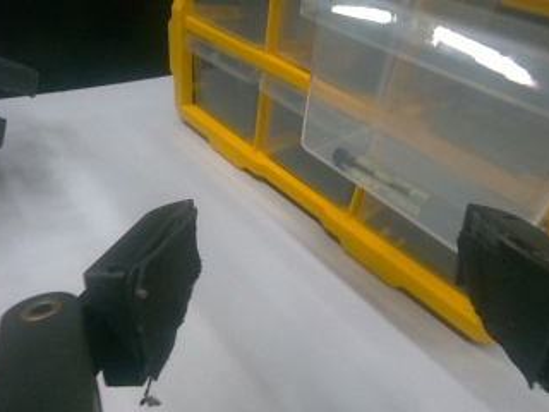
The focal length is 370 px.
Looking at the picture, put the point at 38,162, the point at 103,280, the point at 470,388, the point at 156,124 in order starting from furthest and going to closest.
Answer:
1. the point at 156,124
2. the point at 38,162
3. the point at 470,388
4. the point at 103,280

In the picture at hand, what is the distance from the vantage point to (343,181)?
301 millimetres

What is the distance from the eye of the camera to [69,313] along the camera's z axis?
2.48 inches

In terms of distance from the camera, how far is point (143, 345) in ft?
0.229

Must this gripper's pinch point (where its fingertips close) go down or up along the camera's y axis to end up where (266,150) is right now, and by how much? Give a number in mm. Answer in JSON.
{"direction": "up", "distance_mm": 62}

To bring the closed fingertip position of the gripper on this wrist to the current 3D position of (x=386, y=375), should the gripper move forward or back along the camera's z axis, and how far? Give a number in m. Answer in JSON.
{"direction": "forward", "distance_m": 0.118}

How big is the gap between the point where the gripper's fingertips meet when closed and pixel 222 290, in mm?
170

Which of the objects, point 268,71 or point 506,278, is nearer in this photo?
point 506,278

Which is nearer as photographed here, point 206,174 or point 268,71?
point 268,71

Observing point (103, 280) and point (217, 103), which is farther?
point (217, 103)

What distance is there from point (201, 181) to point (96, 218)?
3.90 inches

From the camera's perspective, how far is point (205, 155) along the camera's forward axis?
0.399 metres

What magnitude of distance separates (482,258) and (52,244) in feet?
0.951

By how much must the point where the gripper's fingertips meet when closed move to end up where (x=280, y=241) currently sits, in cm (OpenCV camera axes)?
(-0.8, 2.1, 20.0)

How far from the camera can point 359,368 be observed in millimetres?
232

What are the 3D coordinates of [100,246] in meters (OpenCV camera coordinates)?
(-0.131, 0.030, 0.285)

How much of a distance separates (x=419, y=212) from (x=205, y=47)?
0.288 metres

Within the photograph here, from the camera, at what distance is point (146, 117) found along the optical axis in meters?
0.447

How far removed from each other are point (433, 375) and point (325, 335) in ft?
0.238

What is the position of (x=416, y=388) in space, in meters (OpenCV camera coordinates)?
(0.087, 0.113, 0.225)

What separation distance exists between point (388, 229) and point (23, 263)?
26.5cm

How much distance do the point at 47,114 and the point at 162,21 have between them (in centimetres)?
20.0

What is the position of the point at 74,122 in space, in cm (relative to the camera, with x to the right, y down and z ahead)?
(-22.0, -9.2, 41.7)

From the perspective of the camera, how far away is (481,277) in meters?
0.086

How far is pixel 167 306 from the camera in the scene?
0.080 meters

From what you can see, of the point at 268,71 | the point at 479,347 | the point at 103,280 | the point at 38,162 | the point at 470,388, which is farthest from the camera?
the point at 38,162

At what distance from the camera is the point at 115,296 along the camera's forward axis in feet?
0.217
